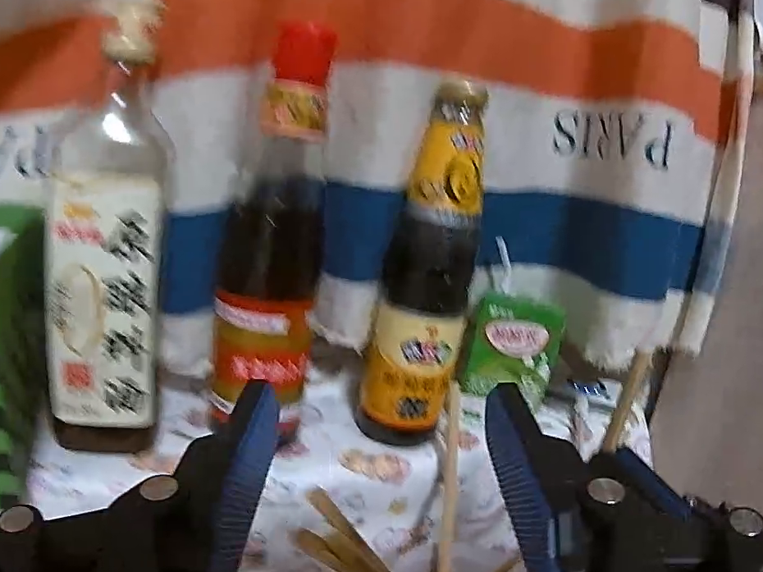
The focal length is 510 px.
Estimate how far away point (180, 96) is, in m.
0.26
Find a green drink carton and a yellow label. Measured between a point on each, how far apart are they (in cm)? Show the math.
Green drink carton: pixel (513, 341), depth ≈ 36.3 cm
Yellow label: pixel (413, 349), depth ≈ 31.8 cm
Offset across the image ≈ 7.8 cm
Depth offset = 36.3 - 31.8 = 4.5 cm
Straight-line distance = √(offset across the image² + depth offset²) = √(7.8² + 4.5²) = 9.0 cm
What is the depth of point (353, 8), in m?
0.29
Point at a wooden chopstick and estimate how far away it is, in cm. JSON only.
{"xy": [454, 393], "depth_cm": 33.2}
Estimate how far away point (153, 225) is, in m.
0.24
